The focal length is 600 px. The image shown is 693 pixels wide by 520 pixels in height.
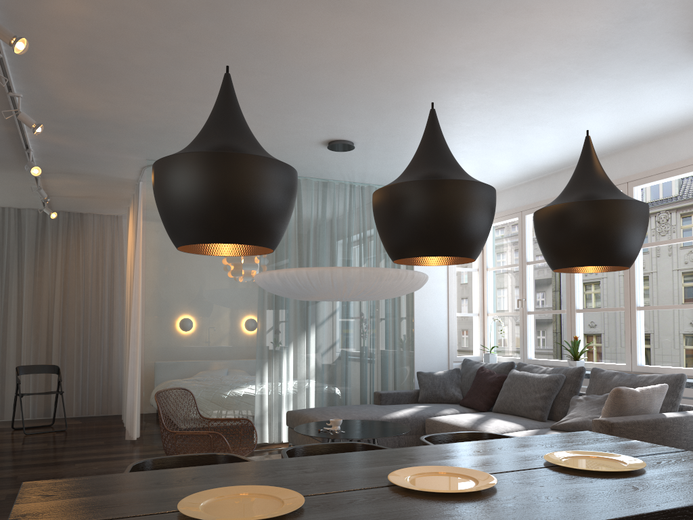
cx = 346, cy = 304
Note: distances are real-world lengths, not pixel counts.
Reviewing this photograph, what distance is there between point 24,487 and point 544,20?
10.3ft

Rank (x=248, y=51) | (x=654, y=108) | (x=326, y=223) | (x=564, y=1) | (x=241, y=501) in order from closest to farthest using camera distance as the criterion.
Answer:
(x=241, y=501)
(x=564, y=1)
(x=248, y=51)
(x=654, y=108)
(x=326, y=223)

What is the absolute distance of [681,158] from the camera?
15.6ft

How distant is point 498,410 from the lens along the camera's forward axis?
5.38m

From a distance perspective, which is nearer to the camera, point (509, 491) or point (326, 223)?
point (509, 491)

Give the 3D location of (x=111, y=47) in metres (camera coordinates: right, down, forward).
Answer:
(-1.34, -1.46, 3.40)

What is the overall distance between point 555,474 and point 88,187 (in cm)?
614

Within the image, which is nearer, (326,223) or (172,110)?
(172,110)

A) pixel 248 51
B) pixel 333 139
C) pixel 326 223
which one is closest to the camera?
pixel 248 51

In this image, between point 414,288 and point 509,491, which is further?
point 414,288

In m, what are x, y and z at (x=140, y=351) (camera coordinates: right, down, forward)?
(-2.21, 0.49, 6.41)

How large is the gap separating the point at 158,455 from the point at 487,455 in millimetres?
3965

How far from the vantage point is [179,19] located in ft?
10.1

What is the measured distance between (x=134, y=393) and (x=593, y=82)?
5067mm

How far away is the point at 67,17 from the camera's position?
307 centimetres

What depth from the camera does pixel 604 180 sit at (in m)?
2.22

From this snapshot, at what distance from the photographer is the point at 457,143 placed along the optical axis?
5.13 m

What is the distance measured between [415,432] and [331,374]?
4.19 feet

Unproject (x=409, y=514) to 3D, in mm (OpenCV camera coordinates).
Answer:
(172, 571, 1630)

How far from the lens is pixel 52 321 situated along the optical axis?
25.8 ft

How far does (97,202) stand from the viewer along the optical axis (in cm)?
745

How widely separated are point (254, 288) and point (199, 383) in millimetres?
1064

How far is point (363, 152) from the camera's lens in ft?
17.7
